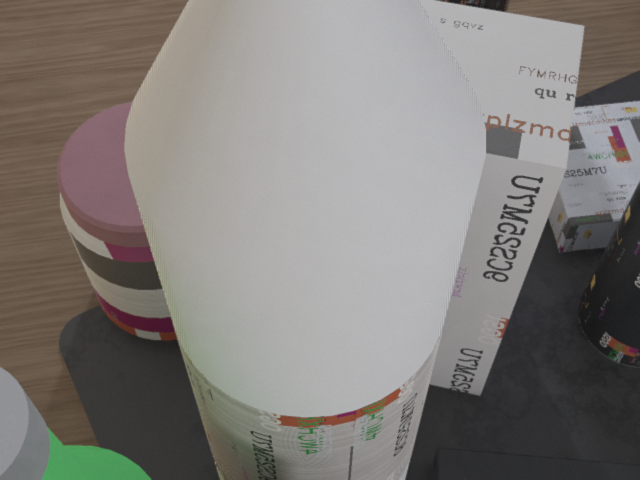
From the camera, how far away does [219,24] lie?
0.570ft

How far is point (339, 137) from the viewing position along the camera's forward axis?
17.9 cm

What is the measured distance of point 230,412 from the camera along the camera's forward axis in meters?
0.275

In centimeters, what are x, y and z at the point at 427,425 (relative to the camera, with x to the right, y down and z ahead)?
(5.1, 8.7, 42.1)

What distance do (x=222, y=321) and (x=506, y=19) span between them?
0.527ft

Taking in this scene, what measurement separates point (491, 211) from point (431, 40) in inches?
4.88

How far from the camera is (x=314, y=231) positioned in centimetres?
18.8

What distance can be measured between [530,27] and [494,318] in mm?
119

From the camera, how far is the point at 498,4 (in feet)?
1.496

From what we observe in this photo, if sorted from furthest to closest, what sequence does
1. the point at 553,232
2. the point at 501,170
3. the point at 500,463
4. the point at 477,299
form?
the point at 553,232 → the point at 500,463 → the point at 477,299 → the point at 501,170

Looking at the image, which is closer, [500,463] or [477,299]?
[477,299]

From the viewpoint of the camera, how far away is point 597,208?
455 millimetres

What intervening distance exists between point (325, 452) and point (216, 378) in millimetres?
50

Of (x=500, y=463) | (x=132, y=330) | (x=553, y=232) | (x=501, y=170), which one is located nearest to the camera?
(x=501, y=170)

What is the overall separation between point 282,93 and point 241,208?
2.8 cm

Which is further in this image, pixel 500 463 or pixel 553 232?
pixel 553 232

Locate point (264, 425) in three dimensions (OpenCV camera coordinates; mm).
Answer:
(-17, 56, 271)

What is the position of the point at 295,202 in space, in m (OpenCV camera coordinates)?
(-0.005, -0.008, 0.185)

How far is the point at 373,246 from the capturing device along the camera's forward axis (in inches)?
7.59

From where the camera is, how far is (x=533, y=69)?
0.299 m

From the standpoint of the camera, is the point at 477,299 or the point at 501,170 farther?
the point at 477,299

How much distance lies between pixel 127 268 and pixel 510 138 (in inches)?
7.04

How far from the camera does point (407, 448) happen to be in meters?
0.338
